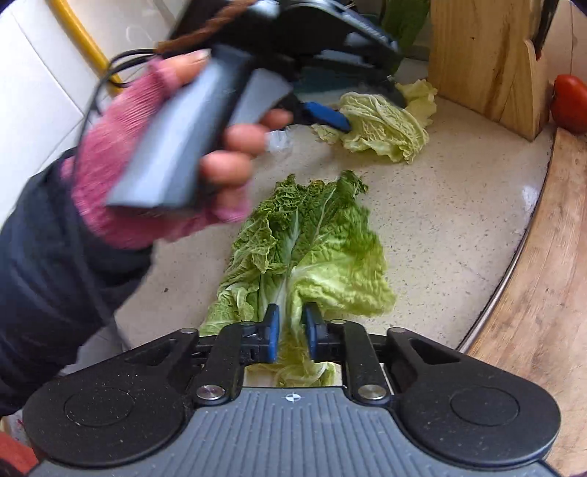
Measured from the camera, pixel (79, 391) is 1.7 inches away.
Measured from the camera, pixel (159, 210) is 4.4 inches away.
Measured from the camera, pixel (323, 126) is 12.0 inches away.
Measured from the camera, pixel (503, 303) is 4.7 inches away.
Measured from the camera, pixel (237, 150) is 5.2 inches away.
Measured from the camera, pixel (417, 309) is 6.4 inches away.
